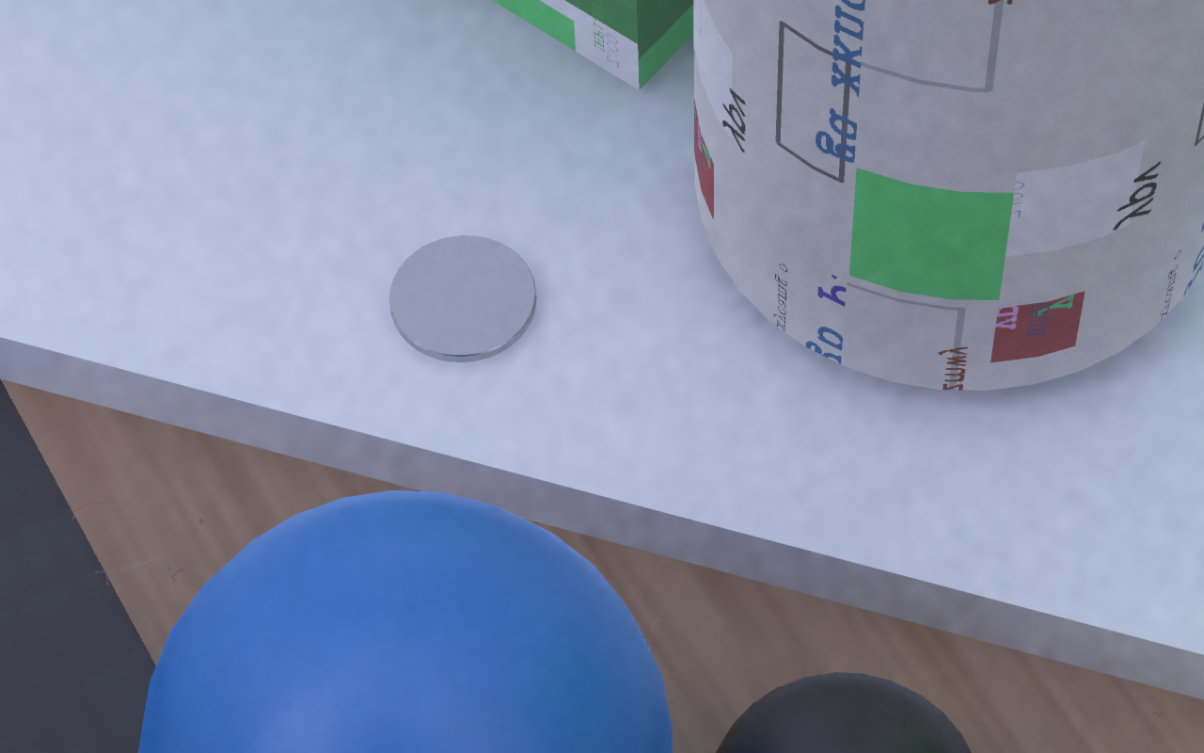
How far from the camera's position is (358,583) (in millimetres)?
402

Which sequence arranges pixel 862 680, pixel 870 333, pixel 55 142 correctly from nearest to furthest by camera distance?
pixel 862 680, pixel 870 333, pixel 55 142

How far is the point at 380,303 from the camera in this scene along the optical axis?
0.496 m

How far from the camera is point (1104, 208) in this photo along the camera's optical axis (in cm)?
44.3

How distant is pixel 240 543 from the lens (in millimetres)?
488

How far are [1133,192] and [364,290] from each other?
126mm

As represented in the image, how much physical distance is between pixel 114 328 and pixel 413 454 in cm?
5.3

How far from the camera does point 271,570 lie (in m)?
0.409

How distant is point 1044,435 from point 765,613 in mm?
50

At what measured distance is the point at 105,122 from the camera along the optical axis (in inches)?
20.35

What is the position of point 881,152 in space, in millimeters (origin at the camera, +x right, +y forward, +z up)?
(38, 432, 31)

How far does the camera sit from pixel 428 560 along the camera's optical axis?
15.94 inches

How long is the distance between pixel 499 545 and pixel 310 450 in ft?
0.289

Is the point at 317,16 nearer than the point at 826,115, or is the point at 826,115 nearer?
the point at 826,115

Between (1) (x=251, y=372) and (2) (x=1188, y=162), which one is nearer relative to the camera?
(2) (x=1188, y=162)

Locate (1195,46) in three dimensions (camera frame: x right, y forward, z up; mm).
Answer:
(79, 421, 44)

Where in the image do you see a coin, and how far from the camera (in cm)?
[463, 298], 49.4 cm

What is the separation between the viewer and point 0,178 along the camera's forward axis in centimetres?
51.1
